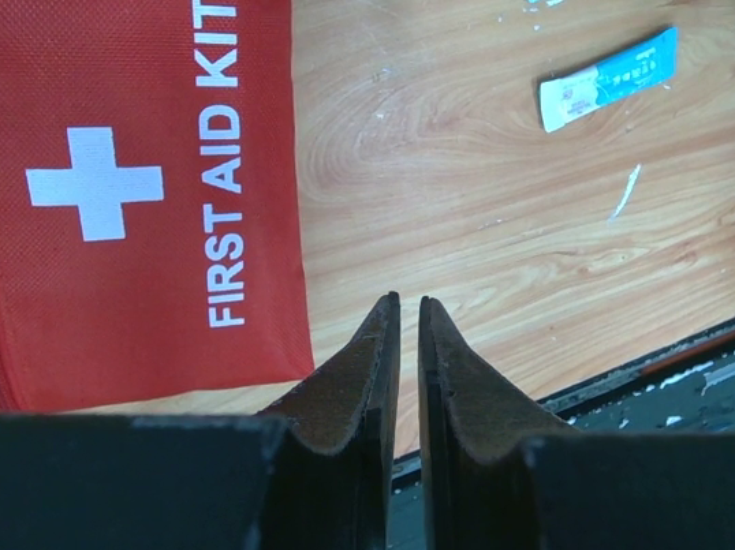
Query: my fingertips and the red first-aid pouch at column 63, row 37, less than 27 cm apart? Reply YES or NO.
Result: YES.
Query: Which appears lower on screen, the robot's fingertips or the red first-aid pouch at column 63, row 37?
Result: The robot's fingertips.
